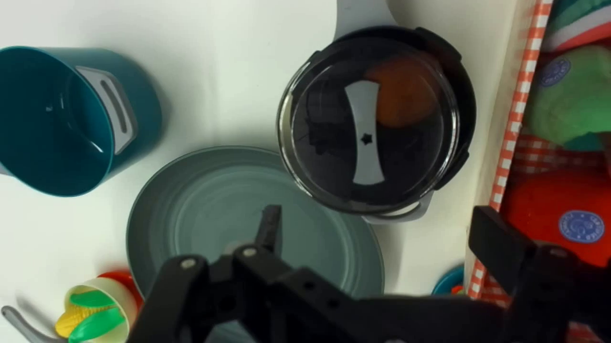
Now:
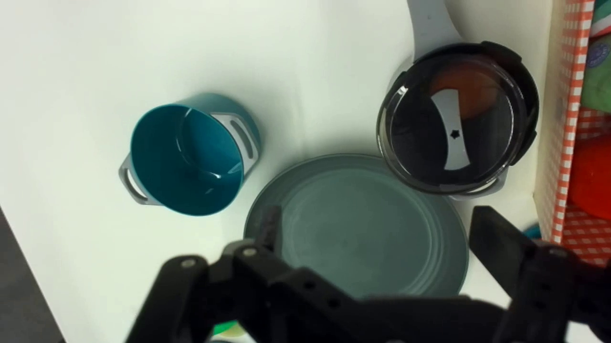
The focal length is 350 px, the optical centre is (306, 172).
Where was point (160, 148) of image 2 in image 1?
[30, 106]
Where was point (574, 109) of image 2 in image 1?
[513, 130]
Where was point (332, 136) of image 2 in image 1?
[249, 125]
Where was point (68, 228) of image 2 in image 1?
out of view
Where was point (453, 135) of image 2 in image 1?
[364, 140]
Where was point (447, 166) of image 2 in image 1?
[356, 179]
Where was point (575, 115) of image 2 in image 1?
[514, 137]
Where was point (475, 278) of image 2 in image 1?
hidden
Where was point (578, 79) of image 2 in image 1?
[524, 91]
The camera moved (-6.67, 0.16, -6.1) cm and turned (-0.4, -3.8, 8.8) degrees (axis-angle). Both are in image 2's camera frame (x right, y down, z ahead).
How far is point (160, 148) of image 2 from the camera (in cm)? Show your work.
Same point in image 1: (30, 106)
Lens distortion: small
Corrected for the turn = (30, 106) rotated by (0.4, 3.8, -8.8) degrees = (59, 146)
Disparity in x = 59 − 160 = -101 px
Pixels from centre = 59 − 306 = -247 px
Depth = (focal length × move right − pixels from centre × move ahead) ÷ disparity = (350 × (-6.67) − (-247) × (-6.1)) ÷ (-101) = (-2334.5 − 1506.7) ÷ (-101) = -3841.2 ÷ (-101) = 38.0 cm
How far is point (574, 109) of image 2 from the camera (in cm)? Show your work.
Same point in image 1: (513, 130)
Lens distortion: small
Corrected for the turn = (513, 130) rotated by (0.4, 3.8, -8.8) degrees = (536, 91)
Disparity in x = 536 − 574 = -38 px
Pixels from centre = 536 − 306 = 230 px
Depth = (focal length × move right − pixels from centre × move ahead) ÷ disparity = (350 × (-6.67) − 230 × (-6.1)) ÷ (-38) = (-2334.5 − (-1403)) ÷ (-38) = -931.5 ÷ (-38) = 24.5 cm
